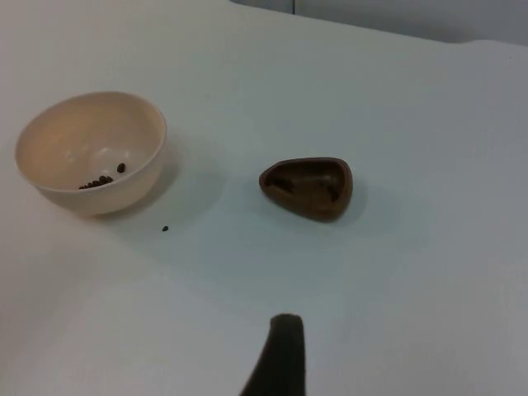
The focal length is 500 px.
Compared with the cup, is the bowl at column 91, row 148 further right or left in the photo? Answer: left
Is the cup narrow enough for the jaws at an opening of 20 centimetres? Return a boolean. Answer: true
